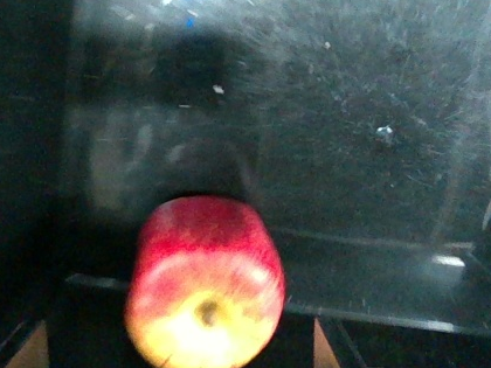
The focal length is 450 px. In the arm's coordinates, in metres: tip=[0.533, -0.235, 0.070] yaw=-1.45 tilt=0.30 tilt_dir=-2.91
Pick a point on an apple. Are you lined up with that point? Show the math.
Apple: pixel (206, 293)
Spot straight below the gripper: (184, 293)
Offset right in the image ≈ 0.009 m
Offset up in the image ≈ -0.001 m
Image right, in the arm's axes = (cos(yaw), sin(yaw)) = (cos(-1.45), sin(-1.45)) = (0.121, -0.993)
Image up, in the arm's axes = (-sin(yaw), cos(yaw)) = (0.993, 0.121)
Move = offset right × image right + offset up × image up = 0.009 × (0.121, -0.993) + (-0.001) × (0.993, 0.121) = (0.000, -0.009) m
Target = tip + move = (0.533, -0.235) + (0.000, -0.009) = (0.533, -0.244) m
Length of the move = √(0.000² + (-0.009)²) = 0.009 m
Lined up (within 0.02 m)? 0.009 < 0.02, so yes
